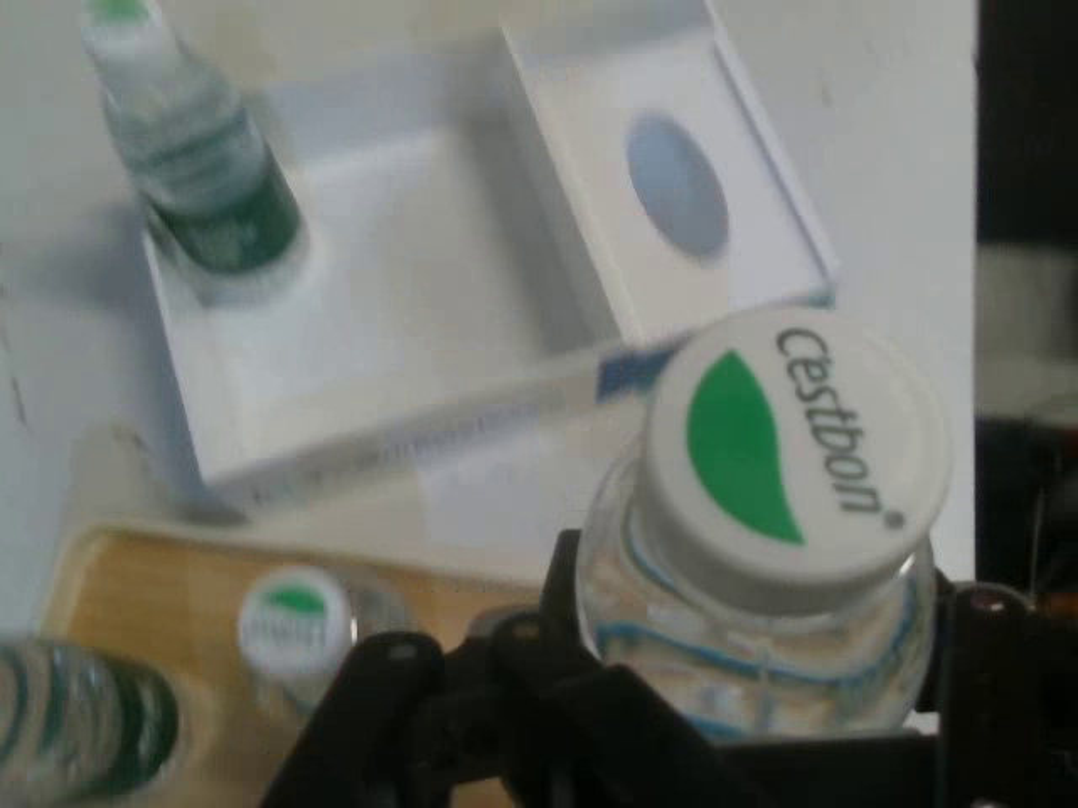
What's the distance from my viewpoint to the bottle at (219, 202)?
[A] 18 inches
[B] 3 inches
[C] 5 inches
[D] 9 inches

A

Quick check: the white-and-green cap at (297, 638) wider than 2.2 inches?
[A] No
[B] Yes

A

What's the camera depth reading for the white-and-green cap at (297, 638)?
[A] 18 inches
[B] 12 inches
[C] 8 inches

B

